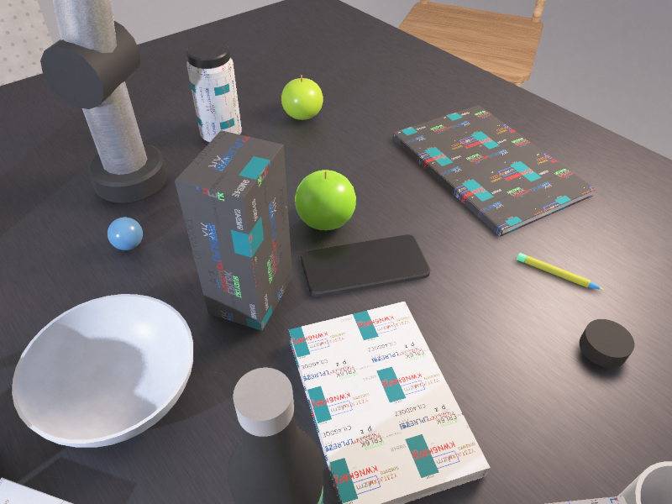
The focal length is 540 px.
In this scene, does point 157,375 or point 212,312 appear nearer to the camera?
point 157,375

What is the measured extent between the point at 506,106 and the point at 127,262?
0.649m

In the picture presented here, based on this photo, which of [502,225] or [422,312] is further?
[502,225]

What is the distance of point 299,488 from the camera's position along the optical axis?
0.318 metres

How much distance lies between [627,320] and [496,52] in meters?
1.245

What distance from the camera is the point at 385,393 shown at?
0.510 m

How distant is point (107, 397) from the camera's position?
52.0cm

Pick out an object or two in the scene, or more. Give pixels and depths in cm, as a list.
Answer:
- cap (606, 343): 55.4 cm
- bottle (272, 445): 28.5 cm
- box (238, 226): 47.5 cm
- book (492, 169): 76.6 cm

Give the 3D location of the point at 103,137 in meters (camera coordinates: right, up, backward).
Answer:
(-0.287, 0.142, -0.669)

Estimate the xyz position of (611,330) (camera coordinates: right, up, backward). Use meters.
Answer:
(0.288, -0.082, -0.565)

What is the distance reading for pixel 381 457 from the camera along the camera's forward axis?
1.534ft

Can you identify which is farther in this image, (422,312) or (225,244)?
(422,312)

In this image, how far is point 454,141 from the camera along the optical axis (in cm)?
81.3

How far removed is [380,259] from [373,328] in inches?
4.37

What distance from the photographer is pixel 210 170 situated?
47.2cm

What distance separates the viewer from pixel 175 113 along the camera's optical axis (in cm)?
87.7

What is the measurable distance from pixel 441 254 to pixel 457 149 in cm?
20.8

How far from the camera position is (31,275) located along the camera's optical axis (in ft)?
2.073
